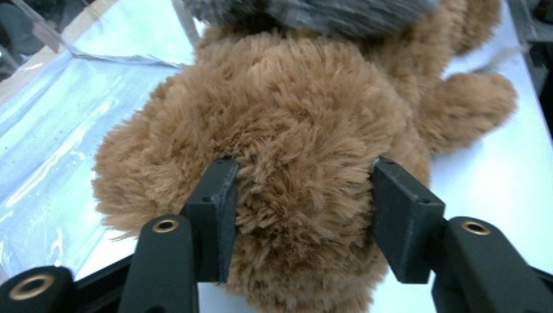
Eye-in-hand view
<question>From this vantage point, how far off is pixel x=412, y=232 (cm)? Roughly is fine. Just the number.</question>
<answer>7</answer>
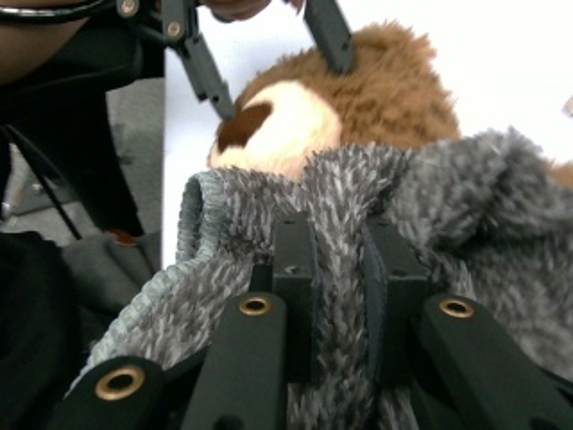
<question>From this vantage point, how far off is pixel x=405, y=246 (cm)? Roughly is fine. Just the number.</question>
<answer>8</answer>
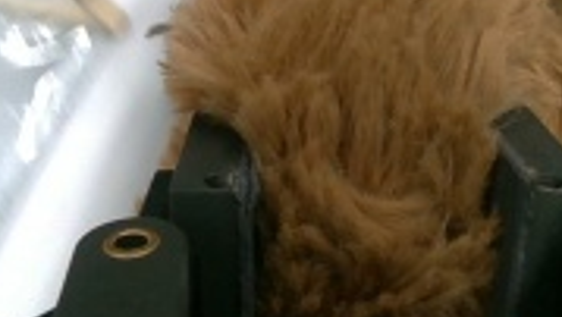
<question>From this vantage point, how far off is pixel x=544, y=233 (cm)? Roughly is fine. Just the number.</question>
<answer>7</answer>
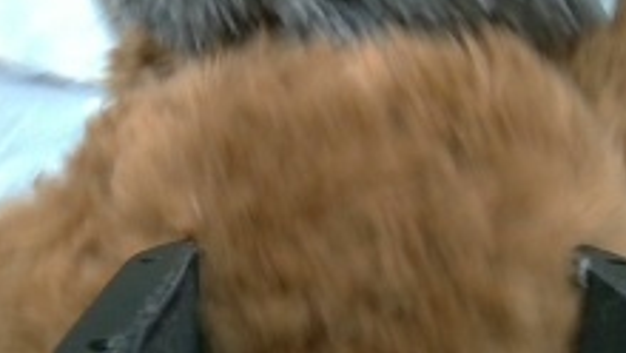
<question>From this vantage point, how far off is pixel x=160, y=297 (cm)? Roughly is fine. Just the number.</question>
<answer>8</answer>
